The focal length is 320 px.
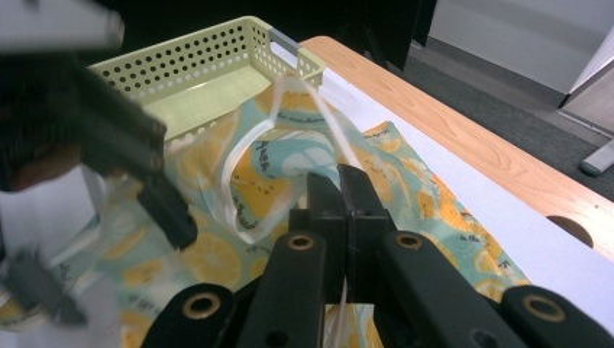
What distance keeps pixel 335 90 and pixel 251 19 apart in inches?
7.03

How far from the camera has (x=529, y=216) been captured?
0.326m

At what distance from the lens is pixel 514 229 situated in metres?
0.319

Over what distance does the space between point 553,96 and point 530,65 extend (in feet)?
0.545

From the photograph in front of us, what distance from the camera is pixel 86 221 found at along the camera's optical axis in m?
0.356

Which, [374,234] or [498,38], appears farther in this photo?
[498,38]

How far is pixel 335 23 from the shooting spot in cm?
144.2

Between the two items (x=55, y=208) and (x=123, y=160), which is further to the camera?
(x=55, y=208)

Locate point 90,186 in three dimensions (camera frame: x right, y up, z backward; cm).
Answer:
(-27.0, -1.6, -39.2)

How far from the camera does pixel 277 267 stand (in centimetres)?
6.2

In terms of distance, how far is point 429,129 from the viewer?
0.457 m

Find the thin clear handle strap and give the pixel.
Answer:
[249, 163]

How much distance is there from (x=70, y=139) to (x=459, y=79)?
172.0 centimetres

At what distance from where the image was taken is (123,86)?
1.507 ft

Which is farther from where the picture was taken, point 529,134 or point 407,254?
point 529,134

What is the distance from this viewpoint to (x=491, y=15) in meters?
1.421

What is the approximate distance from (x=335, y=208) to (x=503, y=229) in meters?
0.308

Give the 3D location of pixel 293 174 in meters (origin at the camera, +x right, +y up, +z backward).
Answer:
(-0.005, 0.000, -0.132)
